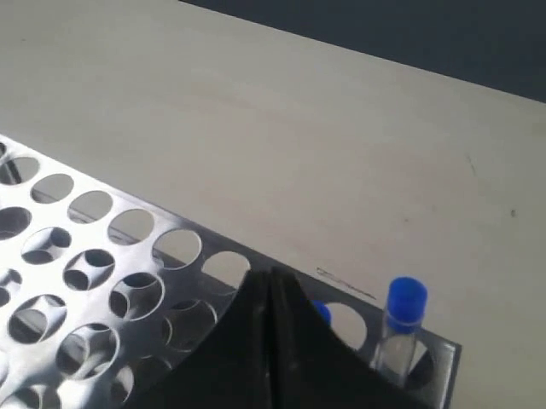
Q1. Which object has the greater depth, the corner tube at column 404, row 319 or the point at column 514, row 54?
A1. the point at column 514, row 54

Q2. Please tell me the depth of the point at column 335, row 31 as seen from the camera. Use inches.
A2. 20.5 inches

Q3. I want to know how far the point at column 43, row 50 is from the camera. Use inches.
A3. 19.2 inches

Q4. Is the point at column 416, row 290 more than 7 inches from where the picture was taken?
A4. no

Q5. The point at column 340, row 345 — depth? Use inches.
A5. 3.1 inches

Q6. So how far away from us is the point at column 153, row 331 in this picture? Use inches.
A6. 6.2 inches

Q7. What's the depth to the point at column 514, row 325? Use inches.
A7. 10.1 inches

